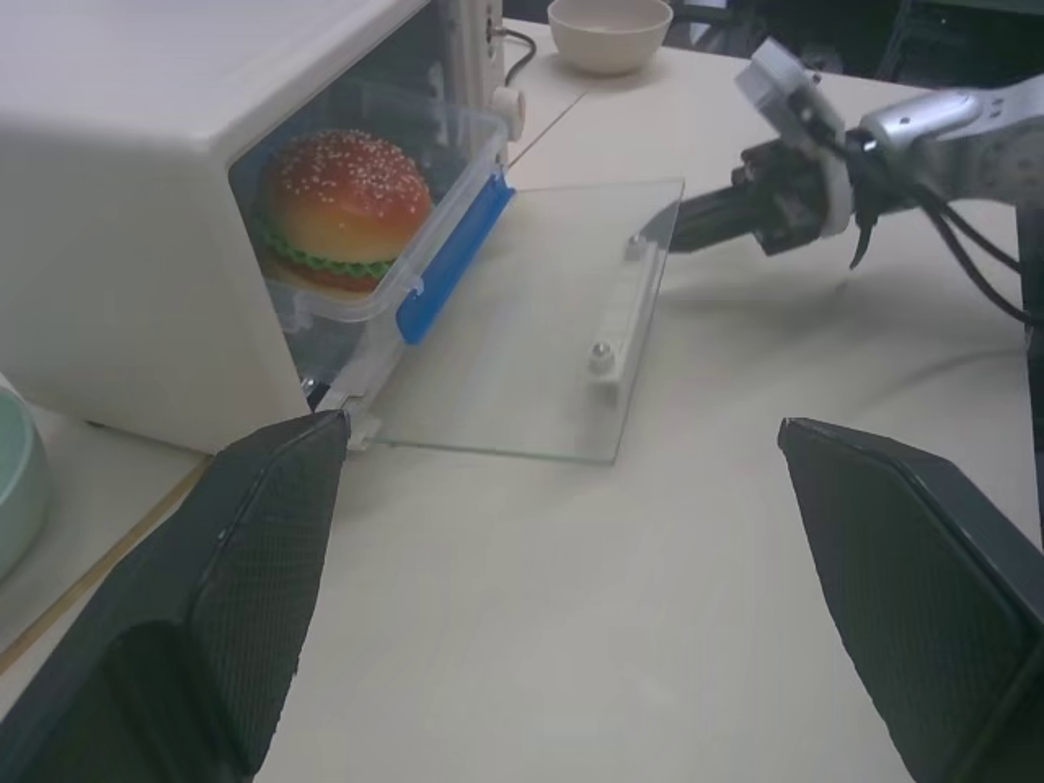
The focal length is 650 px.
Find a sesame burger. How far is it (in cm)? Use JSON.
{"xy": [346, 199], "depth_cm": 29.7}
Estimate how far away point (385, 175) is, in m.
0.312
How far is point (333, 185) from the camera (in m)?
0.298
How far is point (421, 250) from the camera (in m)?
0.303
